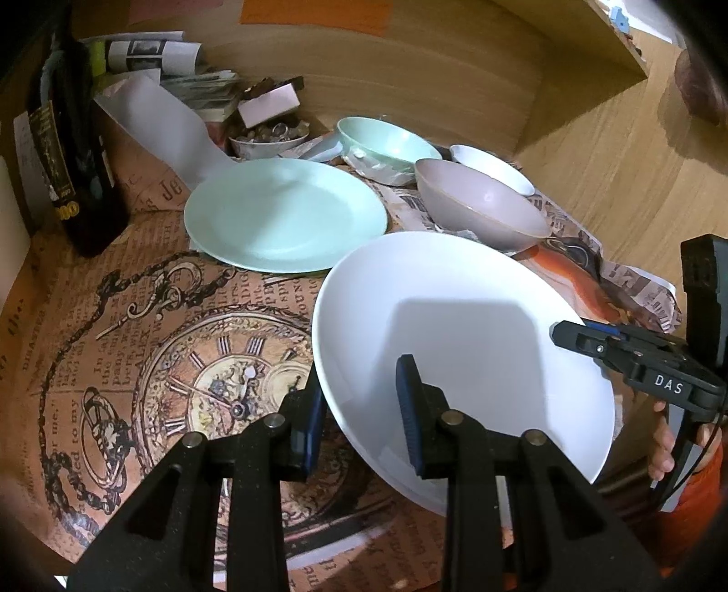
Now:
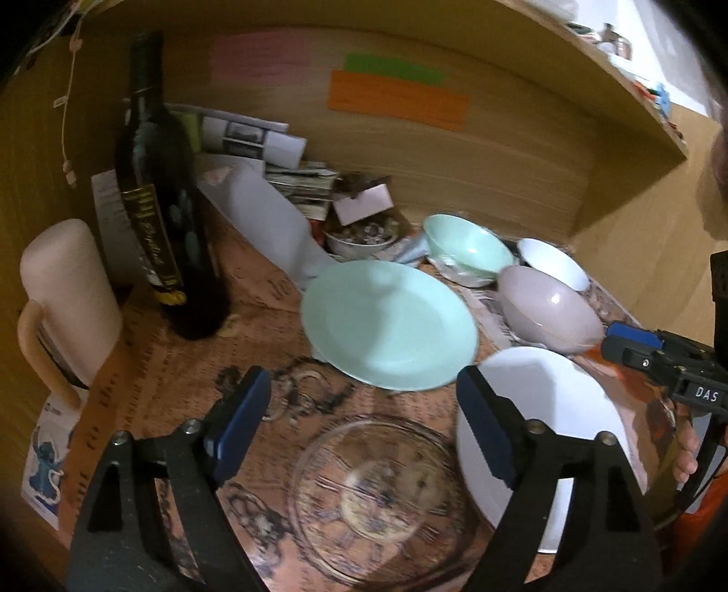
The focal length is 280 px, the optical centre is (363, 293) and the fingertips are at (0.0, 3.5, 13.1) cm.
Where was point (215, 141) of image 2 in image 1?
[119, 62]
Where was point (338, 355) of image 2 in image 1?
[217, 245]
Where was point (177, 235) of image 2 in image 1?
[74, 150]
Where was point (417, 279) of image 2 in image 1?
[324, 174]
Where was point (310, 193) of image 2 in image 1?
[207, 95]
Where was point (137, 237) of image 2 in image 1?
[39, 156]
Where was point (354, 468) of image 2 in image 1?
[209, 366]
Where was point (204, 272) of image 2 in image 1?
[99, 181]
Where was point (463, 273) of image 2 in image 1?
[378, 166]
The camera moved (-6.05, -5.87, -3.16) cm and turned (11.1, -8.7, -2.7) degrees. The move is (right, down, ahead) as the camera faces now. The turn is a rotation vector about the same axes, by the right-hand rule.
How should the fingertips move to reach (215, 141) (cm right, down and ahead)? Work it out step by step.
Same point in image 1: (119, 62)
Lens distortion: too large to triangulate
Depth by eye ≈ 22.6 cm
Right of the camera ≈ -15.1 cm
Down from the camera ≈ -15.5 cm
Offset = (right, down, depth) - fingertips = (-15.1, -15.5, 22.6) - (0.0, 3.5, 13.1) = (-15.1, -19.0, 9.5) cm
If I closed now, would that point be between the fingertips? no
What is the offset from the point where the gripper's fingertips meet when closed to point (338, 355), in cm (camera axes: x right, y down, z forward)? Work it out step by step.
Same point in image 1: (217, 245)
Lens distortion: too large to triangulate
Depth by eye ≈ 24.2 cm
Right of the camera = (x - centre x) × depth / focal length = (338 - 363) × 24.2 / 280 = -2.2 cm
Down from the camera = (y - centre y) × depth / focal length = (355 - 293) × 24.2 / 280 = 5.4 cm
Offset = (right, down, depth) - fingertips = (-2.2, 5.4, 24.2) - (0.0, 3.5, 13.1) = (-2.2, 1.9, 11.1) cm
If I closed now, would that point be between the fingertips? no
